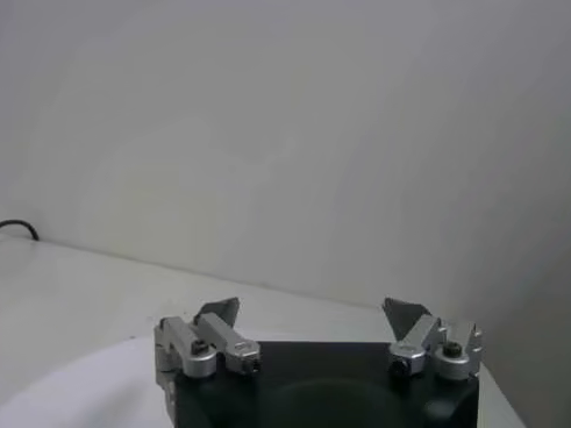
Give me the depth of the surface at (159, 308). 44.3 cm.
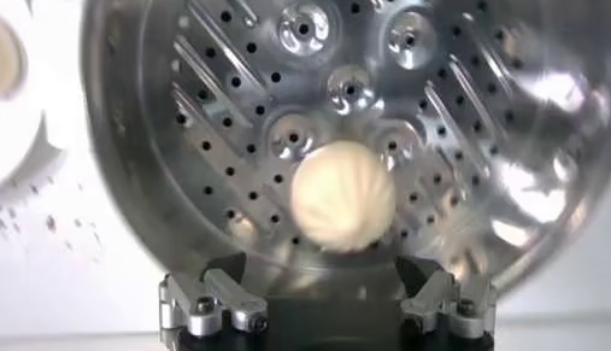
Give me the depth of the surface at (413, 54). 27.8 cm.
